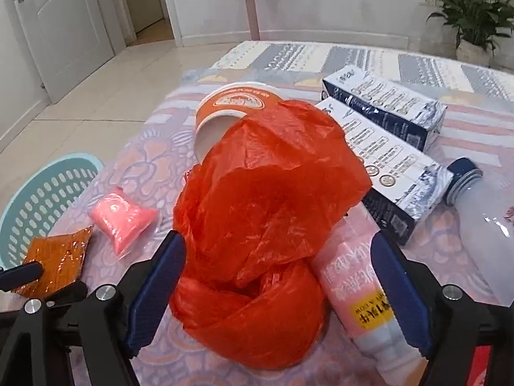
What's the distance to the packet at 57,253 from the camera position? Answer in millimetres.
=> 181 mm
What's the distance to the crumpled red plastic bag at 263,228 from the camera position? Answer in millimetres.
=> 119 mm
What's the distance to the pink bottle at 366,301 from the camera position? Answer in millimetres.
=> 125 mm
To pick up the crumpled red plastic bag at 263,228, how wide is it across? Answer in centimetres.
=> 7.6 cm
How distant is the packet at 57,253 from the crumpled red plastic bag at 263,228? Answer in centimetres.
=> 20.5 cm
